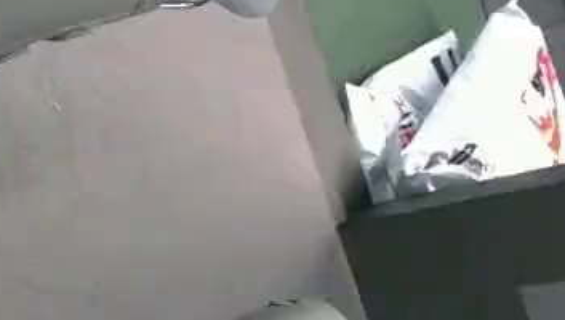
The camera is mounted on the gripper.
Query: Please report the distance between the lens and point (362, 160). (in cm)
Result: 41.4 centimeters
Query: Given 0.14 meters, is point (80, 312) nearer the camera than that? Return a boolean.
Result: false
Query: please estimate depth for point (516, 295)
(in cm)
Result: 32.0 centimeters
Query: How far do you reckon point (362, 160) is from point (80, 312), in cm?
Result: 21.6 centimeters
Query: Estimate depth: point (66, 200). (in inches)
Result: 9.6 inches
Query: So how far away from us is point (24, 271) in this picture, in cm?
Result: 22.6 centimeters
